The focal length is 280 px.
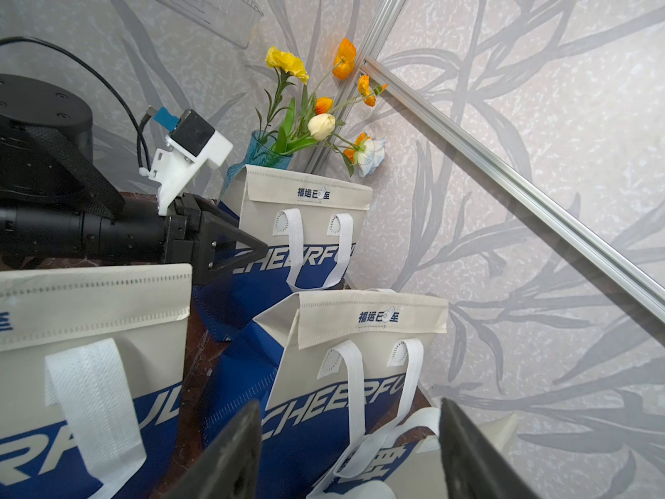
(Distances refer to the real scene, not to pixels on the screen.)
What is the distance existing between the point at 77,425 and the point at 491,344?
22.31 inches

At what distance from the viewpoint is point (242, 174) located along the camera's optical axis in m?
0.313

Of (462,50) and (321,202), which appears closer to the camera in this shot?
(321,202)

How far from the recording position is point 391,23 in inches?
24.23

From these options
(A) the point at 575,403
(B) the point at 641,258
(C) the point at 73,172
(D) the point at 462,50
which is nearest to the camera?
(C) the point at 73,172

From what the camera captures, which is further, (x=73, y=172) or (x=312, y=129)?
(x=312, y=129)

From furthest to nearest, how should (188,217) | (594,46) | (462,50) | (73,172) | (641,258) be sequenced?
(462,50) > (594,46) > (641,258) > (188,217) > (73,172)

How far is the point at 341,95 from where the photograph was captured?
69.3 cm

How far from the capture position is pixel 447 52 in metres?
0.540

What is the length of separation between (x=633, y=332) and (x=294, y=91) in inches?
25.88

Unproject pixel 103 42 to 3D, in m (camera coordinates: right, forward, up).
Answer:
(-0.341, 0.441, 0.288)

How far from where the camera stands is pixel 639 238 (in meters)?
0.369

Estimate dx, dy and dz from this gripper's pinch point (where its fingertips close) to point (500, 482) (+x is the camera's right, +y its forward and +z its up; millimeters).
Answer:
(31, -35, 3)

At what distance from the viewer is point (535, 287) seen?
0.457 m

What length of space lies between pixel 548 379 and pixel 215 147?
0.585 m

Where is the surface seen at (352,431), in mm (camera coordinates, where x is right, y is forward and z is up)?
(16, 220, -134)

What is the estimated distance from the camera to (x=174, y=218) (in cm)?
25.3

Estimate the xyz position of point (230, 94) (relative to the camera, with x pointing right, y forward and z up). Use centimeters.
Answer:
(-20.4, 57.8, 29.0)

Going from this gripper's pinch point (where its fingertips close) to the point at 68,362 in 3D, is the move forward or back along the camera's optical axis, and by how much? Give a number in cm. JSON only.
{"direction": "forward", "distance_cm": 4.8}

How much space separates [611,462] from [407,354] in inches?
16.11

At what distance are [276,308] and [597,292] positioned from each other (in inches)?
19.01

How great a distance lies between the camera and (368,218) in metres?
0.691

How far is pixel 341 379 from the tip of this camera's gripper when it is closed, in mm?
178

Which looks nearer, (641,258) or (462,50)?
(641,258)

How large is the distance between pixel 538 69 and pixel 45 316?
63.9cm

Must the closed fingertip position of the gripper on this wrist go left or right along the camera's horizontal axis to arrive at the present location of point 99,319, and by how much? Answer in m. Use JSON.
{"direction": "left", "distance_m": 0.128}

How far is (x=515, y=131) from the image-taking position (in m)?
0.468
